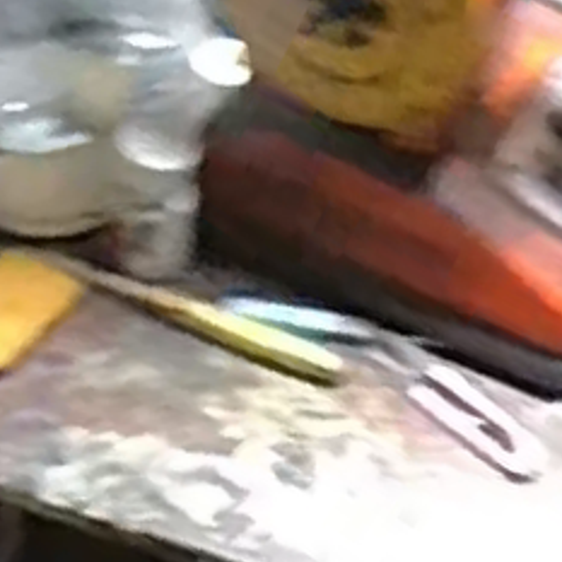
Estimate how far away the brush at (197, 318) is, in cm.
69.7
